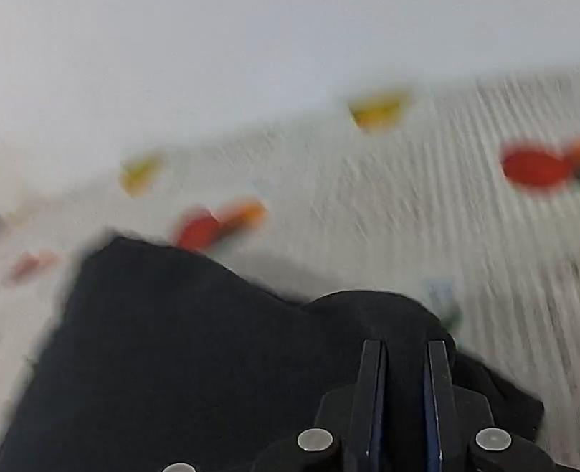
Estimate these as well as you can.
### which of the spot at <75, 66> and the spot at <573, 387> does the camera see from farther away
The spot at <75, 66>

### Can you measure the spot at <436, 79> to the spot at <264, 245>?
199 millimeters

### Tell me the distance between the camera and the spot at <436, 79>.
334 millimeters

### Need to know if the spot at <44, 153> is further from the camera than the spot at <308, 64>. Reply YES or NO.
YES

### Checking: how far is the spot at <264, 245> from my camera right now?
274 millimeters

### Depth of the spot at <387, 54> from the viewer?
329 millimeters

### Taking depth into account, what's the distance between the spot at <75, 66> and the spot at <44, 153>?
130 millimeters

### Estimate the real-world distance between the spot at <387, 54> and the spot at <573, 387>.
283 millimeters

